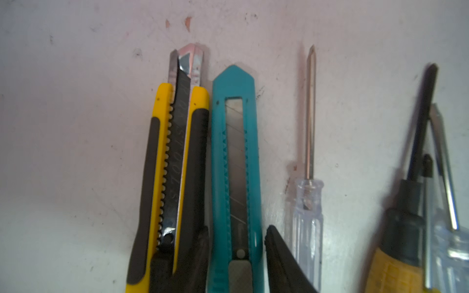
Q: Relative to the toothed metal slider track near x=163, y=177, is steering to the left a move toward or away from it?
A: toward
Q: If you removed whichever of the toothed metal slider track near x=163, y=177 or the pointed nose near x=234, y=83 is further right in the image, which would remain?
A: the toothed metal slider track
